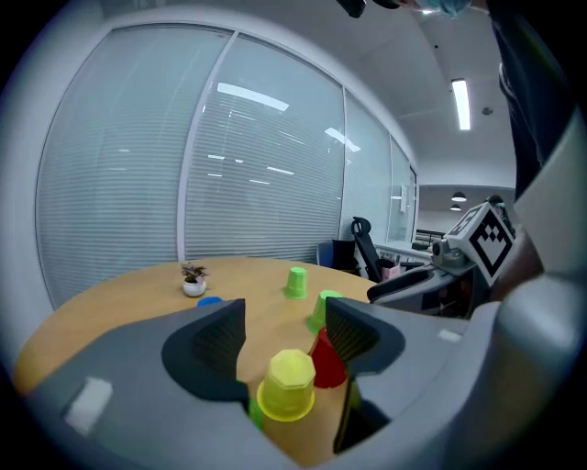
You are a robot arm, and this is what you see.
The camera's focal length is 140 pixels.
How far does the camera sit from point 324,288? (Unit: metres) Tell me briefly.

Roughly 0.450 meters.

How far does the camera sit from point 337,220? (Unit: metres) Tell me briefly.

Roughly 1.108 meters.

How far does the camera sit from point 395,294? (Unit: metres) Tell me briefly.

Roughly 0.125 meters.

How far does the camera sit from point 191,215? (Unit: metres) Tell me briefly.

Roughly 0.583 meters.

